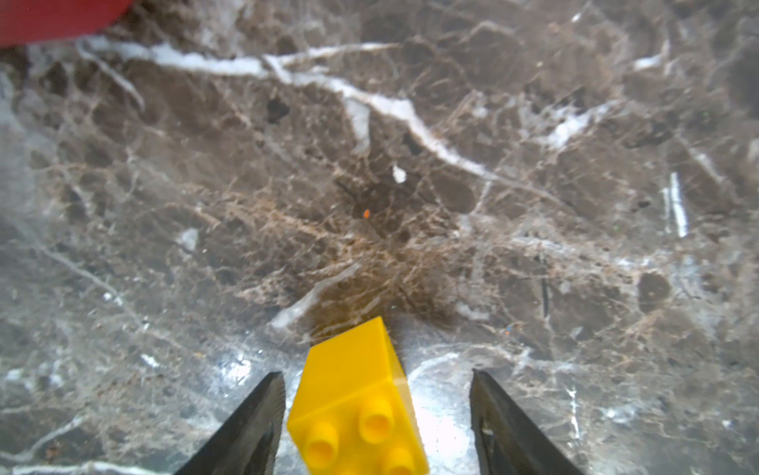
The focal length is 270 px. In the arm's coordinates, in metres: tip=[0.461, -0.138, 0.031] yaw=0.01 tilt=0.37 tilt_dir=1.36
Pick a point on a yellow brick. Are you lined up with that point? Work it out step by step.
Yellow brick: at (359, 419)
Going straight down, the gripper lands at: (376, 388)
Gap right in the picture ≈ -0.006 m
Gap up in the picture ≈ 0.009 m (measured parallel to the ground, though from here the point appears below the landing spot)
Picture right, in the arm's axes = (cos(yaw), sin(yaw)) = (cos(0.01), sin(0.01)) = (1.000, 0.010)
Picture up, in the arm's axes = (-sin(yaw), cos(yaw)) = (-0.010, 1.000)
Move = gap right · picture right + gap up · picture up = -0.006 · (1.000, 0.010) + 0.009 · (-0.010, 1.000) = (-0.006, 0.009) m
Goal = tip + move = (0.461, -0.138) + (-0.006, 0.009) = (0.455, -0.129) m
Distance to move = √((-0.006)² + 0.009²) = 0.011 m
Lined up (within 0.02 m)? 0.011 < 0.02, so yes
